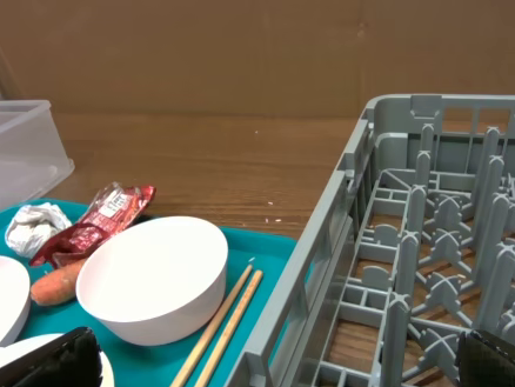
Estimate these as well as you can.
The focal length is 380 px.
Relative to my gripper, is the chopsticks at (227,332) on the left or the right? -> Left.
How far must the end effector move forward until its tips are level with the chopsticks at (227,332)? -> About 15.6 cm.
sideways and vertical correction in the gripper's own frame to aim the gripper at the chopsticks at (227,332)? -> Left: 4.0 cm and down: 13.7 cm.
